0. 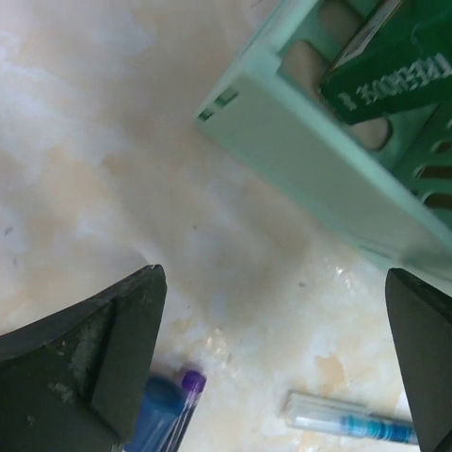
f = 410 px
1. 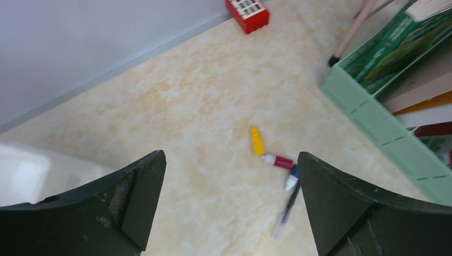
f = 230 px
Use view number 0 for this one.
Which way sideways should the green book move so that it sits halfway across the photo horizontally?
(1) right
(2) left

2

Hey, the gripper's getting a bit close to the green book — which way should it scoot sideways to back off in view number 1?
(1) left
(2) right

1

